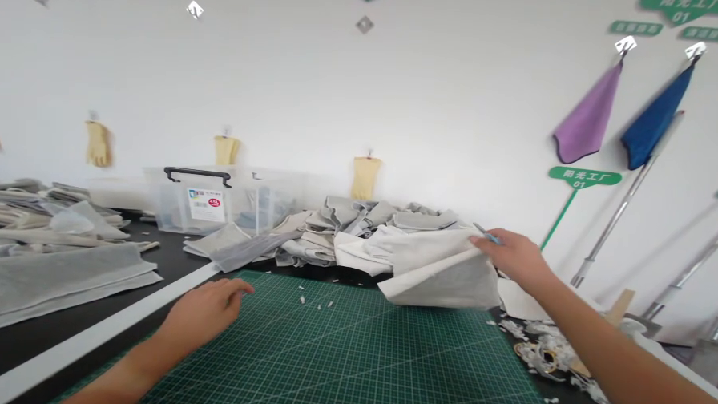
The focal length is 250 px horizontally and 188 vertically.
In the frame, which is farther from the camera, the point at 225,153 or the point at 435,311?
the point at 225,153

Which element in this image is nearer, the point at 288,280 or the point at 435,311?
the point at 435,311

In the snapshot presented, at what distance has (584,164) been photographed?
117.6 centimetres

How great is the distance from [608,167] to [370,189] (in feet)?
3.704

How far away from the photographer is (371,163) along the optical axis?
127.9 cm

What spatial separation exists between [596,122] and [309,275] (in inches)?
54.94

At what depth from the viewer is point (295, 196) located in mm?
1183

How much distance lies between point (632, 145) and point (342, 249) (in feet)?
4.525

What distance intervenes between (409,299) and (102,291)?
607 millimetres

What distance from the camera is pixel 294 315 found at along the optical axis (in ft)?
1.486

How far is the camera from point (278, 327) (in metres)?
0.415

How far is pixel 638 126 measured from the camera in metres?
1.056

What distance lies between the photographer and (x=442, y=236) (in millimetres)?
435

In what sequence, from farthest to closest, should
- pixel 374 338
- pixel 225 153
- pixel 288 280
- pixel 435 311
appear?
pixel 225 153 > pixel 288 280 > pixel 435 311 > pixel 374 338

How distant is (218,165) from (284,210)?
640mm

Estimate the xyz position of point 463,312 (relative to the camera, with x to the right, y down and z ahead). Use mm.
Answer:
(237, 329, 510)

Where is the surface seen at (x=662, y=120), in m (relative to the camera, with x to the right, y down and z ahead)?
(1.246, -0.438, 1.046)

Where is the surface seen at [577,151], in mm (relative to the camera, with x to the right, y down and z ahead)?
(971, -291, 1119)

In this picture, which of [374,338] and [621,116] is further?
[621,116]

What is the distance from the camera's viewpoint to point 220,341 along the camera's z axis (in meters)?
0.370

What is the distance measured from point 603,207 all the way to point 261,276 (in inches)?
65.19

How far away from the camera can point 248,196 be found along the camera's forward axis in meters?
1.060

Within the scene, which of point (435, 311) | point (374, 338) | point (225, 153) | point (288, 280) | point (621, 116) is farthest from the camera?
point (225, 153)
